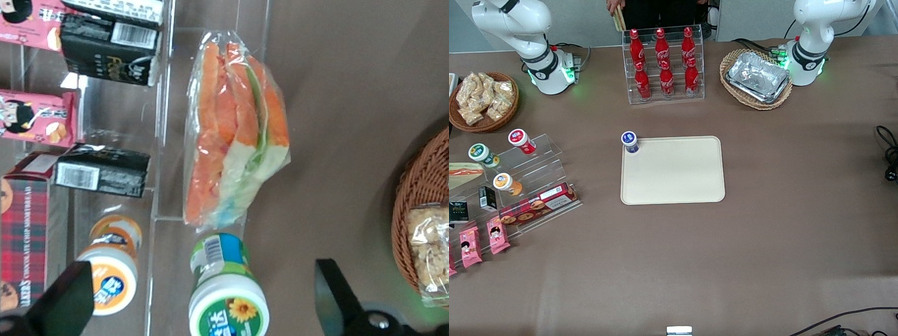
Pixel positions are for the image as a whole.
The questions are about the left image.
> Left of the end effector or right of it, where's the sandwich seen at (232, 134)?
Looks like right.
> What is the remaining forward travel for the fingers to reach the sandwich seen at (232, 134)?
Roughly 5.8 centimeters.
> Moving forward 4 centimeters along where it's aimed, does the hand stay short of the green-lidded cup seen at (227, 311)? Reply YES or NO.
YES
